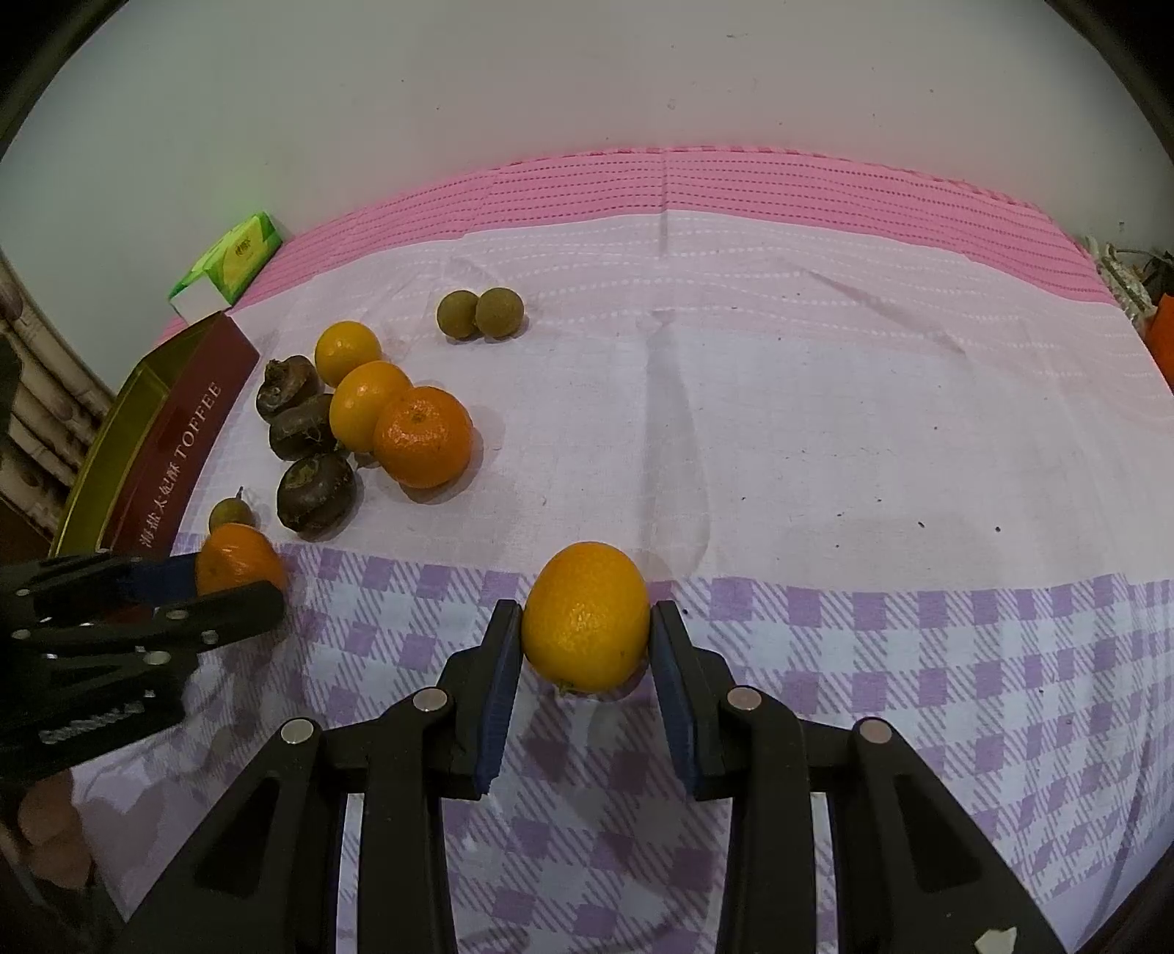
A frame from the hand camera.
Prompt: Before I do anything, I need to know how wide the round yellow-orange citrus fruit seen at (585,621) is. (in centimetres) Roughly is fine. Tell me briefly.
Response: Around 3cm across.

Prompt: Need the closer of the round yellow-orange citrus fruit seen at (585,621) and the cloth to the camera. Tell me briefly.
Response: The round yellow-orange citrus fruit is closer to the camera.

